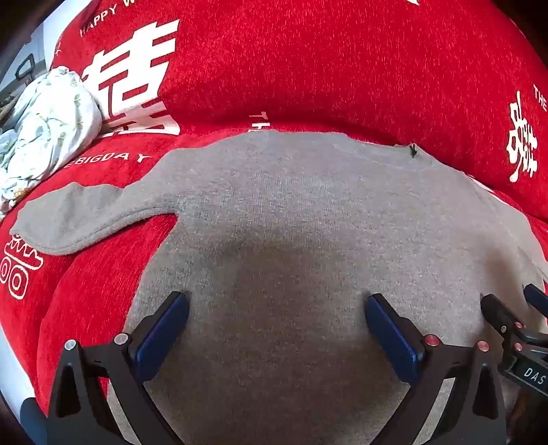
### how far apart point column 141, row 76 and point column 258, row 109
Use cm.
27.2

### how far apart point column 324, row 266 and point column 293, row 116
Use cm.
27.3

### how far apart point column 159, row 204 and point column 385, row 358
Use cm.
18.5

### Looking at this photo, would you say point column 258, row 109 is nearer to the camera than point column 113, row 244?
no

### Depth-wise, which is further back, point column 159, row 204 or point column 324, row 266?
point column 159, row 204

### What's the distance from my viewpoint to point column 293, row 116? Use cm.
30.0

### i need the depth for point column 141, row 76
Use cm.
27.1

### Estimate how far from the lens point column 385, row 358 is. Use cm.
8.6

